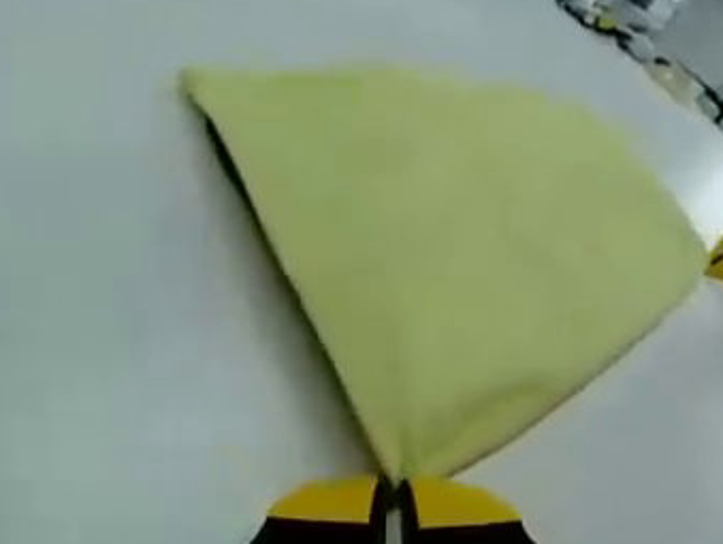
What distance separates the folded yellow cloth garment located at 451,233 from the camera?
About 0.199 m
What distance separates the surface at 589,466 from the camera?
About 0.159 m
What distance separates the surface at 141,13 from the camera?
About 0.233 m
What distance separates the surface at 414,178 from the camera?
About 0.212 m
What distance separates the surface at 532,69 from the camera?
About 0.450 m
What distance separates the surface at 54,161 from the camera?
About 0.149 m
